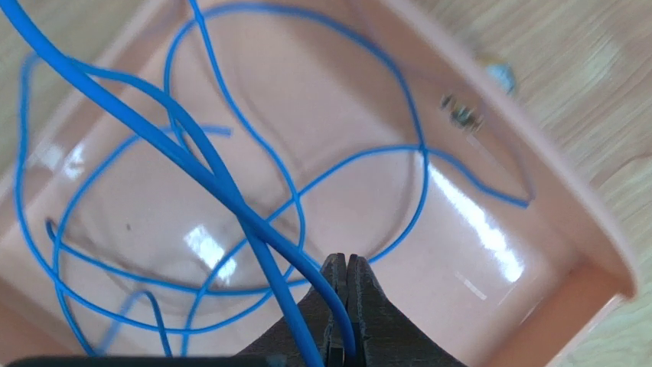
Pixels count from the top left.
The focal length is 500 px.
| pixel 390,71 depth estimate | 18.9 cm |
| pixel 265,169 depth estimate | 19.0 cm |
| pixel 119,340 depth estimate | 19.2 cm |
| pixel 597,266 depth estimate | 19.0 cm |
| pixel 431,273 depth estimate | 20.0 cm |
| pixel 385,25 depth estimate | 16.0 cm |
